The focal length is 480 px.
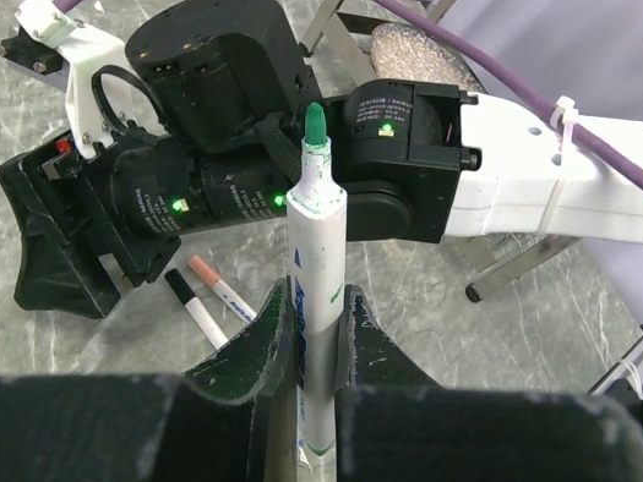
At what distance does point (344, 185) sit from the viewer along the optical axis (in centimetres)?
23.4

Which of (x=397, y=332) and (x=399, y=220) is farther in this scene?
(x=397, y=332)

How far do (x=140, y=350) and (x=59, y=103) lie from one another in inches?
9.37

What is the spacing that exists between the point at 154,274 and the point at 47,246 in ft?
0.203

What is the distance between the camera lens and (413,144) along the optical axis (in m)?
0.225

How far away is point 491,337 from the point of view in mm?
551

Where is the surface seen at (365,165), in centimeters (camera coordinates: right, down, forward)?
(2.1, -3.5, 22.4)

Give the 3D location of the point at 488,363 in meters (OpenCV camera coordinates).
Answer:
(0.187, 0.138, 0.529)

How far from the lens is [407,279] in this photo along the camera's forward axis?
1.741 ft

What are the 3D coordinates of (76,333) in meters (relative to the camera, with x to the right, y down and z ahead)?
(-0.177, 0.067, 0.354)

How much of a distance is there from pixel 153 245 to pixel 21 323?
0.399 ft

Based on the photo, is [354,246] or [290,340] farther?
[354,246]

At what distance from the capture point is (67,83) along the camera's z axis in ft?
0.825

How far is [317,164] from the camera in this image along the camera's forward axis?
0.092m

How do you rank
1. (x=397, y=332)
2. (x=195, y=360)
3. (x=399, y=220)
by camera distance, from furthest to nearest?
(x=397, y=332)
(x=195, y=360)
(x=399, y=220)

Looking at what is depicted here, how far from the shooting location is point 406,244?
1.826ft

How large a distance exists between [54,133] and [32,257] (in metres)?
0.177

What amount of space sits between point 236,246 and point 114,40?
0.718 ft

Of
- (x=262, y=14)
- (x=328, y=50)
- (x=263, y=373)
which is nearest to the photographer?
(x=263, y=373)

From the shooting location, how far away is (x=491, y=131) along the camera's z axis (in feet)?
0.753

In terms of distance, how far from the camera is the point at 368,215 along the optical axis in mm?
230

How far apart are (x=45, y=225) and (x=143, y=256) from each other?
0.183 feet

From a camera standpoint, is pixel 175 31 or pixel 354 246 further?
pixel 354 246
